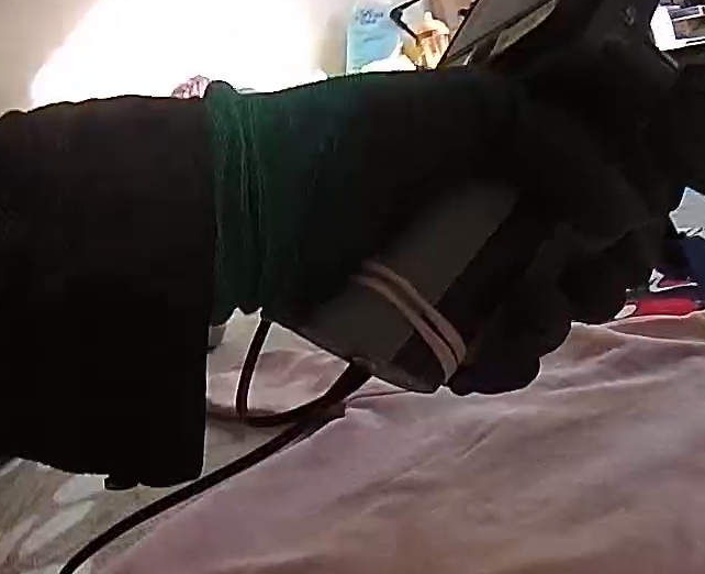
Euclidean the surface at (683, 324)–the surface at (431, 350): 21.7 cm.
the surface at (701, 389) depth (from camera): 32.3 cm.
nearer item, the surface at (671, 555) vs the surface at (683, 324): The surface at (671, 555).
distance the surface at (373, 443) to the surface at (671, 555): 17.3 cm.
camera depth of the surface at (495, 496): 29.2 cm.
